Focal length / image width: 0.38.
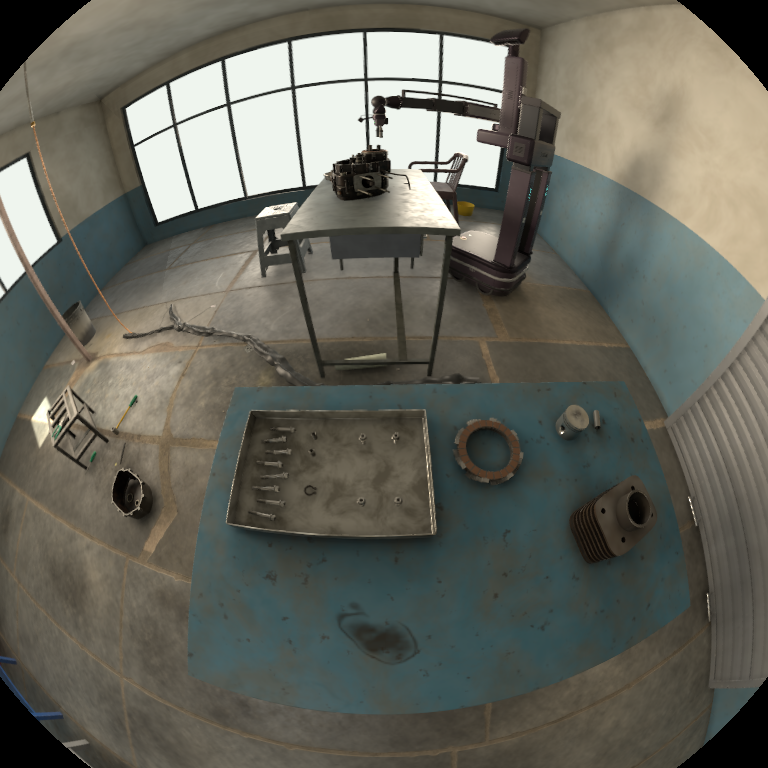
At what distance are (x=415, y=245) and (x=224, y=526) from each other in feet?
5.679

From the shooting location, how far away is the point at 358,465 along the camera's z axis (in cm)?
43.2

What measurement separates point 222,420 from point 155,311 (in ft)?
5.182

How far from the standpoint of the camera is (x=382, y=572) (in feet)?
1.097

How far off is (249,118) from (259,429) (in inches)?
154.93

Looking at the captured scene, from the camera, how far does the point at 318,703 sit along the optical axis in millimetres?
207

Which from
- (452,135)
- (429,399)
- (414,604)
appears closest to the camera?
(414,604)

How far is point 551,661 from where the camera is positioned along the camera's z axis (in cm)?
22.4

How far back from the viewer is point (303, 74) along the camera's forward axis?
5.997 ft

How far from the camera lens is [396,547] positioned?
35.6 cm

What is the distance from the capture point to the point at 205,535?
351 mm

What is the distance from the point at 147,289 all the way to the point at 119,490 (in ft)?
7.451

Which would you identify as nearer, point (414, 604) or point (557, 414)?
point (414, 604)

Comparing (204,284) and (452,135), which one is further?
(452,135)

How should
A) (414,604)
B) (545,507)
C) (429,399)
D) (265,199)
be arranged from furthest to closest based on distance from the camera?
(265,199), (429,399), (545,507), (414,604)

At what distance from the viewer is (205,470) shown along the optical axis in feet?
3.677

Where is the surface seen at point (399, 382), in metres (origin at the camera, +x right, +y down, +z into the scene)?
(0.074, -0.007, 1.397)

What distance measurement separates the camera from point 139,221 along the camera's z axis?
9.393 ft

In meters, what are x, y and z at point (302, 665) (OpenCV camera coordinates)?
(-0.107, 0.371, 0.244)

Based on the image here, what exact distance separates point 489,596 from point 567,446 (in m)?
0.289

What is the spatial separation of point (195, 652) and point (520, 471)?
588 millimetres

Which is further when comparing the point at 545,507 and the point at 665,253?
the point at 665,253

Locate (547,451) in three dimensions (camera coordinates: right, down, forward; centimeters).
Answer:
(28.1, 11.6, 43.7)
